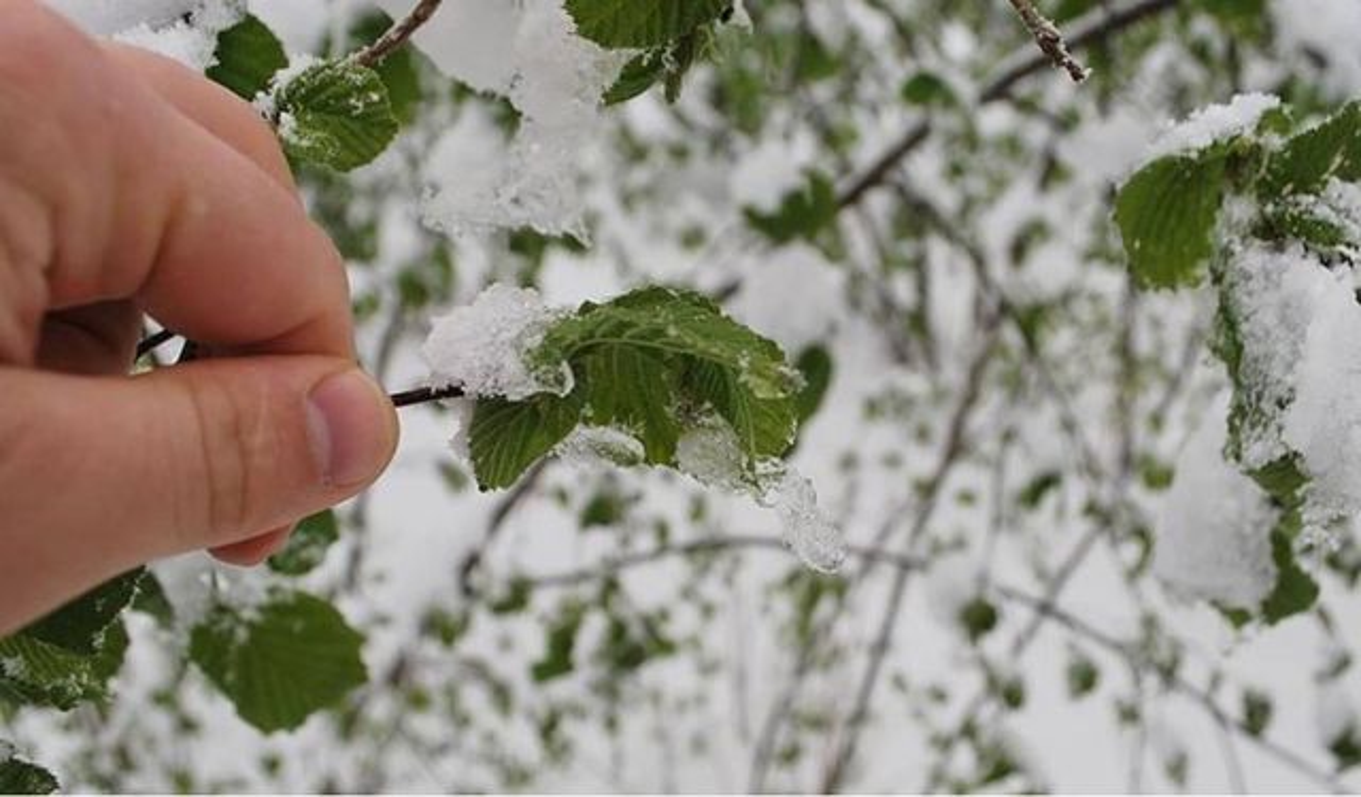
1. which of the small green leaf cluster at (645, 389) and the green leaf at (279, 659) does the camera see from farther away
The green leaf sits farther back.
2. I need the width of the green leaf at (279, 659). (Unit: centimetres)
2.6 centimetres or so.
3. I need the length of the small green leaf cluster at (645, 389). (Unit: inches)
It's about 1.7 inches long.
